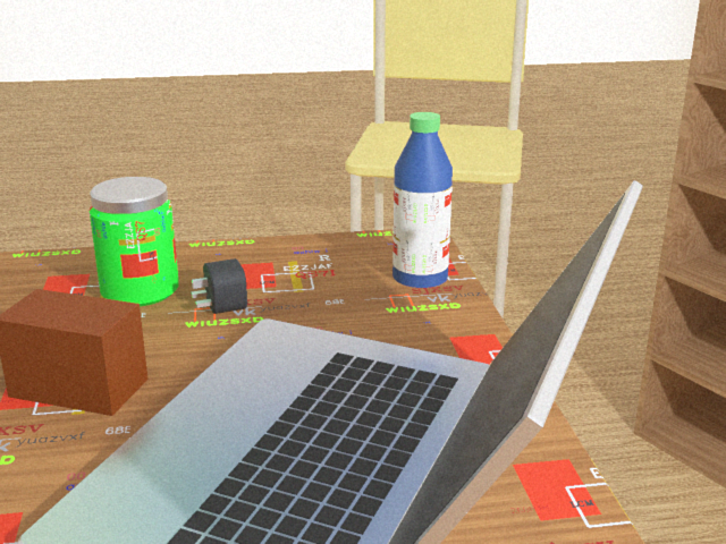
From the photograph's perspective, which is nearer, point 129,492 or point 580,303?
point 580,303

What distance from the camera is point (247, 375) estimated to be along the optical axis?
0.760 meters

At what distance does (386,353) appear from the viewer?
795 millimetres

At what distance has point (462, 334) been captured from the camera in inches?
33.44

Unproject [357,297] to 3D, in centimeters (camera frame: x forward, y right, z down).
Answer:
(92.1, -0.5, 2.6)

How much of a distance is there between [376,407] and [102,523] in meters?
0.226

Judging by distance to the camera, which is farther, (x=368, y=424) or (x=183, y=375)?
(x=183, y=375)

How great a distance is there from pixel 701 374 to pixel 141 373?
138.5 centimetres

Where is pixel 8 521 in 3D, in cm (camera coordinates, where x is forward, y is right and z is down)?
(61.2, -24.0, 16.9)

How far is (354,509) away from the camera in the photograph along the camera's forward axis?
604mm

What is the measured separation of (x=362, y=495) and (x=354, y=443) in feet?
0.198

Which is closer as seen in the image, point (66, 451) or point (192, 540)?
point (192, 540)

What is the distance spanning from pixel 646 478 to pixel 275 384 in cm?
133.3

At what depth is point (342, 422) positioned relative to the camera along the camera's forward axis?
27.42 inches

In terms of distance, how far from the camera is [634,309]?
100.25 inches

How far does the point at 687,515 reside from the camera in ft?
5.767

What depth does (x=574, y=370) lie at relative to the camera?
2250mm
